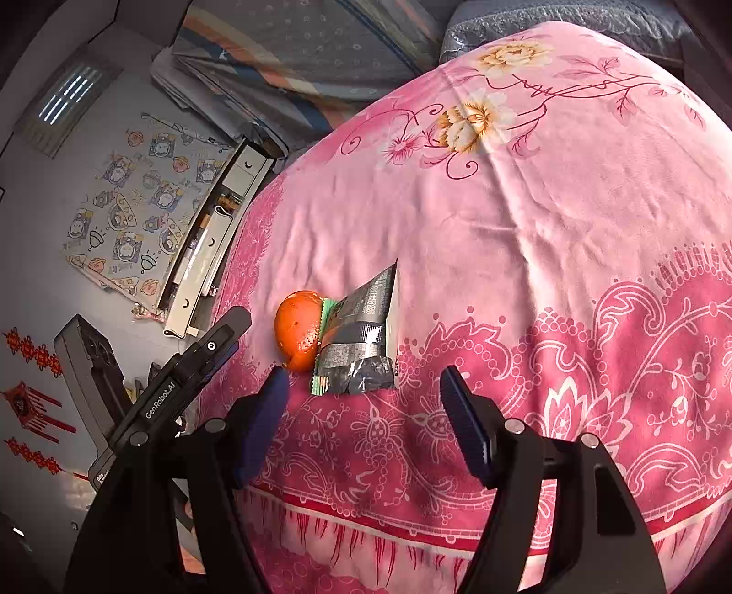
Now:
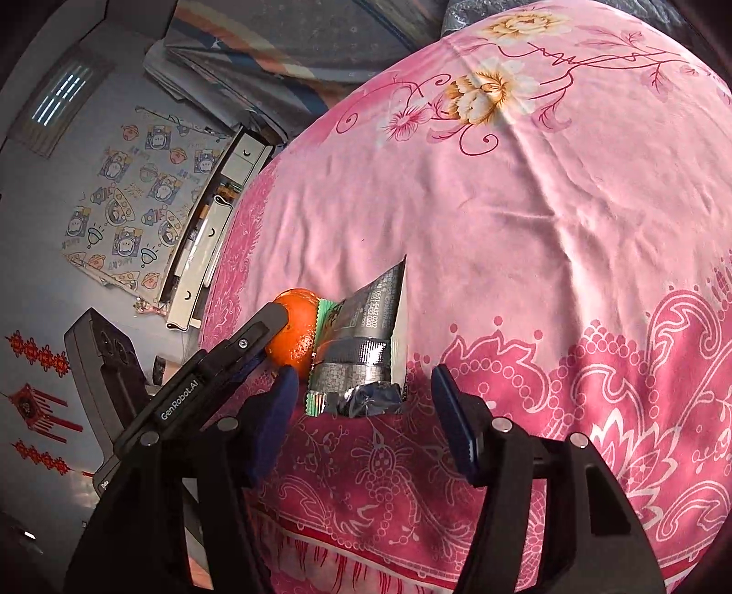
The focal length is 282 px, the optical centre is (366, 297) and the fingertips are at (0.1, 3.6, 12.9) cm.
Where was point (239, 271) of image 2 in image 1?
[248, 276]
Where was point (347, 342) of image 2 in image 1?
[350, 326]
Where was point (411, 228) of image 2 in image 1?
[403, 240]
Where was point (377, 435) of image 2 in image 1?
[373, 409]
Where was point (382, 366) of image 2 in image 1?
[378, 344]
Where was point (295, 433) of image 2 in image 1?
[301, 414]
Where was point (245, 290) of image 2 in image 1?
[255, 293]
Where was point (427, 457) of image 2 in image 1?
[416, 424]
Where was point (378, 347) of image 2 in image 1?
[376, 329]
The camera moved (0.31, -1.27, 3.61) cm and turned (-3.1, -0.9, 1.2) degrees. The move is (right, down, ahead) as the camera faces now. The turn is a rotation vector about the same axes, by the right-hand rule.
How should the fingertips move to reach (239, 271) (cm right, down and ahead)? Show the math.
Same point in image 1: (248, 276)
Lens distortion: too large to triangulate
Estimated depth ≈ 33.2 cm
Right of the camera ≈ -16.2 cm
Down from the camera ≈ -3.3 cm
From the fingertips = (right, down, depth) − fingertips = (-16.2, -3.3, 33.2) − (0.1, 3.6, 12.9) = (-16.3, -6.9, 20.3) cm
Between the fingers? no
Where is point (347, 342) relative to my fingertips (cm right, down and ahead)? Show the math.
Same point in image 1: (350, 326)
Lens distortion: small
With the camera's turn undone = (350, 326) rotated by (3.1, 0.9, -1.2) degrees = (355, 311)
Parallax in y = 311 − 342 = -31 px
Pixels from centre = 311 − 297 = 14 px
Depth = (focal length × move down − pixels from centre × move ahead) / parallax = (282 × (-1.27) − 14 × 3.61) / (-31) = (-358.14 − 50.54) / (-31) = -408.68 / (-31) = 13.2 cm
Right of the camera = (x − centre x) × depth / focal length = (347 − 366) × 13.2 / 282 = -0.9 cm
Down from the camera = (y − centre y) × depth / focal length = (342 − 297) × 13.2 / 282 = 2.1 cm
From the fingertips = (right, down, depth) − fingertips = (-0.9, 2.1, 13.2) − (0.1, 3.6, 12.9) = (-1.0, -1.5, 0.3) cm
Between the fingers? maybe
